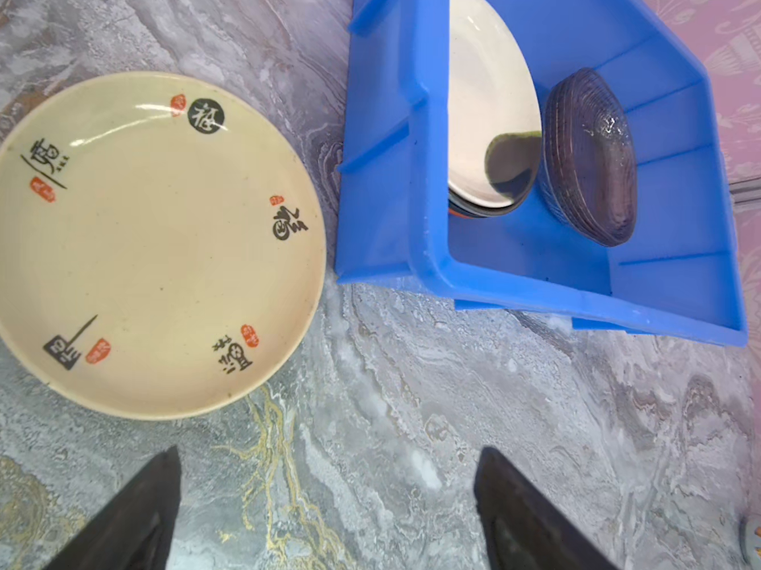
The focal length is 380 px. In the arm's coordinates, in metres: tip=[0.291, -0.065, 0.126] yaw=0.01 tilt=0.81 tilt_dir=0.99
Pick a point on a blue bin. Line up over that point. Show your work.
Blue bin: at (383, 152)
Where the gripper would land: (217, 405)
Offset right in the picture ≈ 0.067 m
Offset up in the picture ≈ 0.115 m
Picture right, in the arm's axes = (cos(yaw), sin(yaw)) = (cos(0.01), sin(0.01)) = (1.000, 0.010)
Picture up, in the arm's axes = (-sin(yaw), cos(yaw)) = (-0.010, 1.000)
Move = offset right * picture right + offset up * picture up = 0.067 * (1.000, 0.010) + 0.115 * (-0.010, 1.000) = (0.066, 0.116) m
New position = tip + move = (0.291, -0.065) + (0.066, 0.116) = (0.357, 0.051) m
Distance to move = sqrt(0.066^2 + 0.116^2) = 0.133 m
Lined up before moving (within 0.02 m)? 0.133 >= 0.02, so no
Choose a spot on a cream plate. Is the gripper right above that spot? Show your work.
Cream plate: at (146, 244)
Where the gripper would land: (217, 405)
Offset right in the picture ≈ -0.033 m
Offset up in the picture ≈ 0.070 m
Picture right, in the arm's axes = (cos(yaw), sin(yaw)) = (cos(0.01), sin(0.01)) = (1.000, 0.010)
Picture up, in the arm's axes = (-sin(yaw), cos(yaw)) = (-0.010, 1.000)
Move = offset right * picture right + offset up * picture up = -0.033 * (1.000, 0.010) + 0.070 * (-0.010, 1.000) = (-0.034, 0.070) m
New position = tip + move = (0.291, -0.065) + (-0.034, 0.070) = (0.257, 0.005) m
Distance to move = sqrt((-0.034)^2 + 0.070^2) = 0.078 m
Lined up (within 0.02 m)? 0.078 >= 0.02, so no
